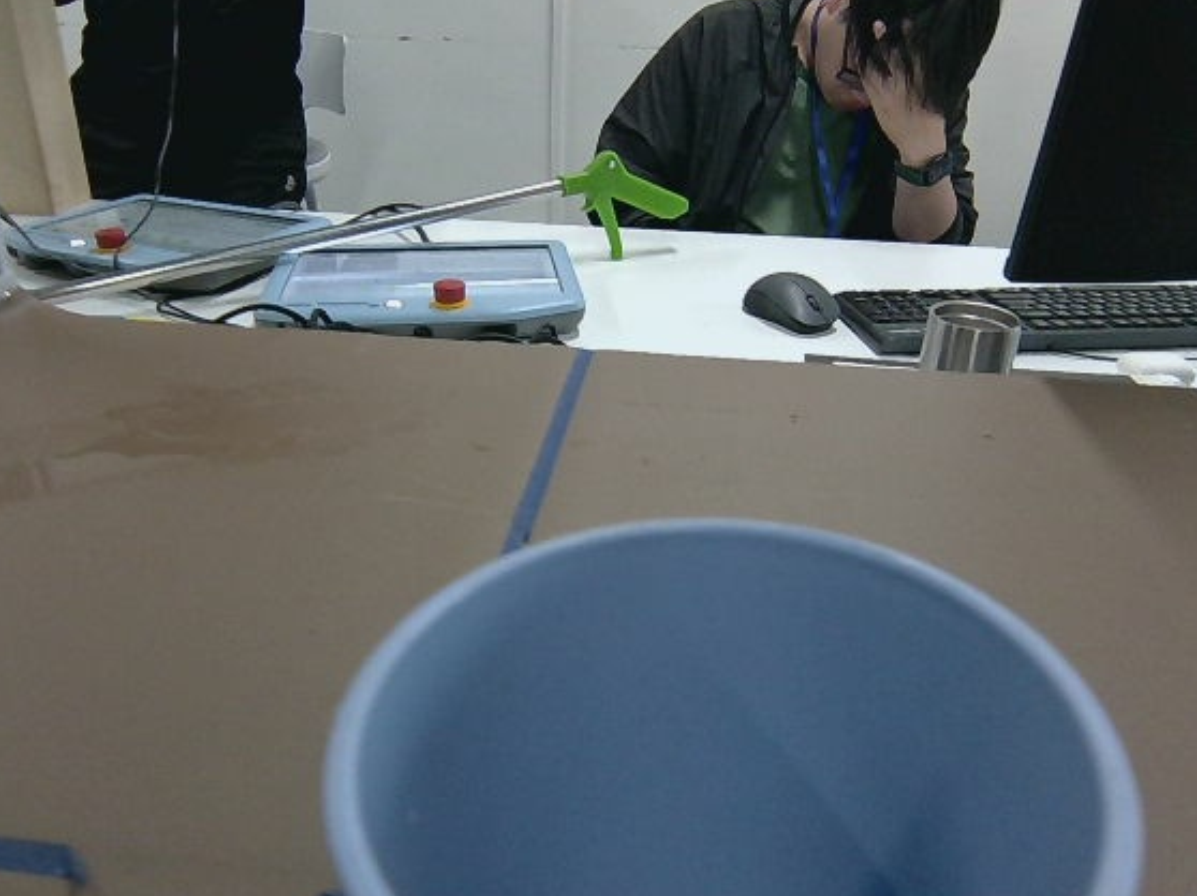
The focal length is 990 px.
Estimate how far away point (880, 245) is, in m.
1.221
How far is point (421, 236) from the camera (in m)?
1.139
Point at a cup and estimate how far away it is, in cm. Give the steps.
Pixel: (970, 335)
Edges: (925, 334), (1019, 339)
Apparent size = sqrt((1019 - 925)^2 + (339 - 334)^2) = 94 px
Physical size: about 5.6 cm
Depth = focal length * physical size / apparent size = 990 * 5.6 / 94 = 59.0 cm
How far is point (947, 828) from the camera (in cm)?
15.1
